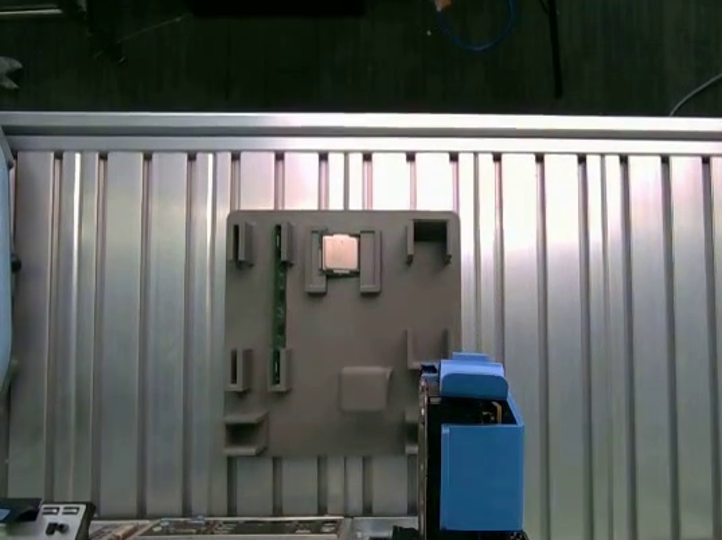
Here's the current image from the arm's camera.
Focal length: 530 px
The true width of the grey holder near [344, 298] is 203 mm.
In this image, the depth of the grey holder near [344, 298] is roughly 467 mm.
